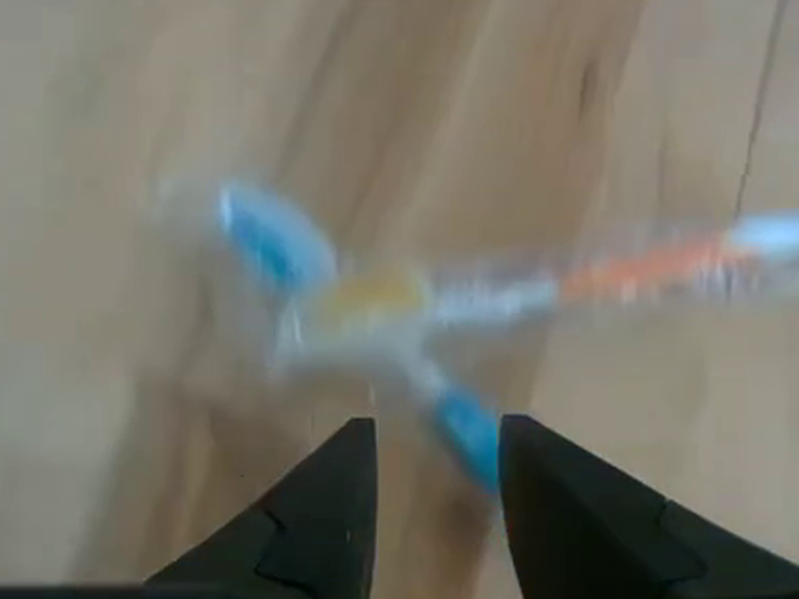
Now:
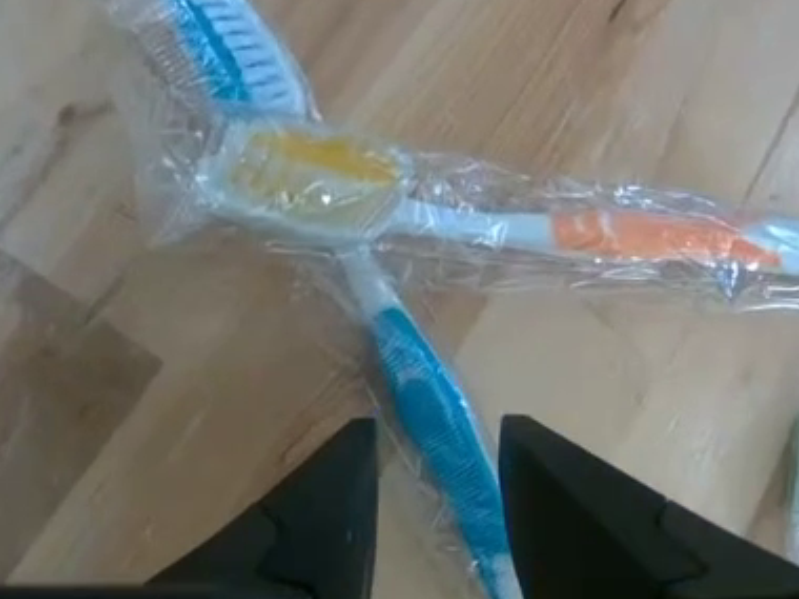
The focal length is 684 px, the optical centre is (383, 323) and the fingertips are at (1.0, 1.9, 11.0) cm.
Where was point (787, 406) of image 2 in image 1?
out of view
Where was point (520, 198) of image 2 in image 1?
[526, 272]
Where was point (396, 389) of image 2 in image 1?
[467, 451]
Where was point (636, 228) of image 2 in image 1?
[626, 267]
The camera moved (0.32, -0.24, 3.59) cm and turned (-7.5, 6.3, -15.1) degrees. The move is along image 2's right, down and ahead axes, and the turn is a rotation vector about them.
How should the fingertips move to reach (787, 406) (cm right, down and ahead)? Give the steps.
Same point in image 1: out of view, so can't triangulate
Estimated depth ≈ 16.7 cm
Right of the camera ≈ 10.0 cm
Down from the camera ≈ 2.1 cm
From the fingertips = (right, down, depth) - fingertips = (10.0, 2.1, 16.7) - (1.0, 1.9, 11.0) = (9.0, 0.2, 5.7) cm
If I closed now, would that point be between the fingertips? no
